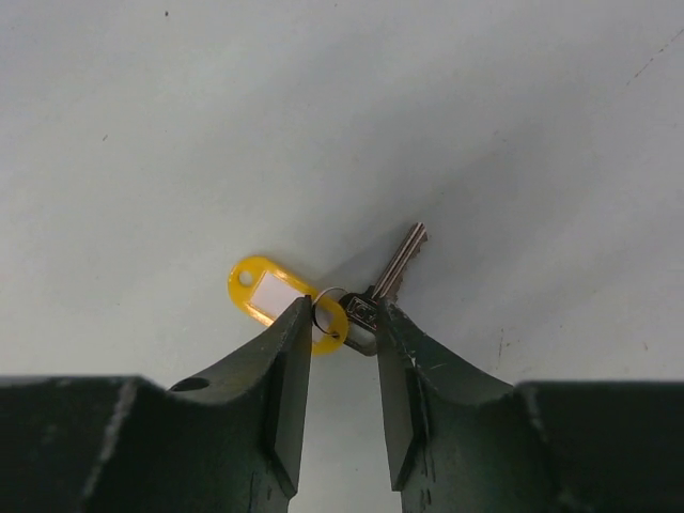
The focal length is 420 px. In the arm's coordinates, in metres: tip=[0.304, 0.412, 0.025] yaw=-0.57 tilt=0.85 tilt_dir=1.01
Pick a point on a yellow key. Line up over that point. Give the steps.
Yellow key: pixel (280, 296)
Where the gripper would land: (343, 305)
Offset right in the image: about -0.023 m
Offset up in the image: about 0.003 m
Image right, in the arm's axes = (cos(yaw), sin(yaw)) = (cos(-0.57), sin(-0.57)) = (0.842, -0.540)
Image up, in the arm's axes = (-sin(yaw), cos(yaw)) = (0.540, 0.842)
Move = offset right * image right + offset up * image up = -0.023 * (0.842, -0.540) + 0.003 * (0.540, 0.842) = (-0.018, 0.015) m
Target = tip + move = (0.304, 0.412) + (-0.018, 0.015) = (0.286, 0.427) m
Length of the move = sqrt((-0.018)^2 + 0.015^2) = 0.023 m
Lined up to begin with (within 0.02 m)? 0.023 >= 0.02, so no
